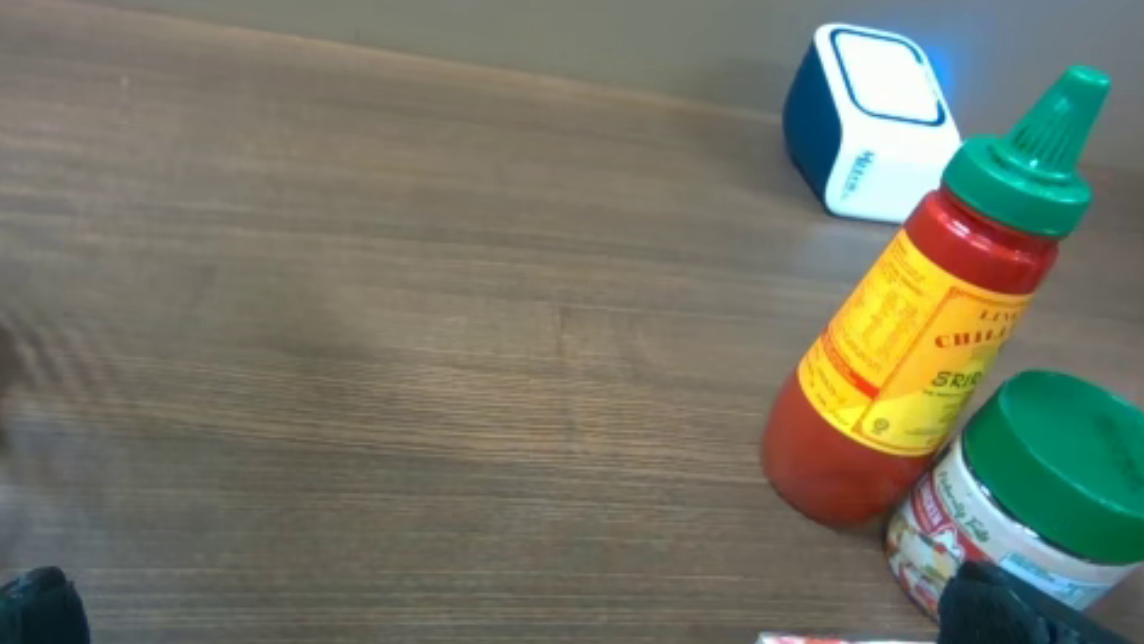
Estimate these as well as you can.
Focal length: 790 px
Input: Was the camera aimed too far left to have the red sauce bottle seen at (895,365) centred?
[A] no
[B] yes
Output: [B]
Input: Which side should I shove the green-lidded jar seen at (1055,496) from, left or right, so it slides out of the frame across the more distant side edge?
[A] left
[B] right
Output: [B]
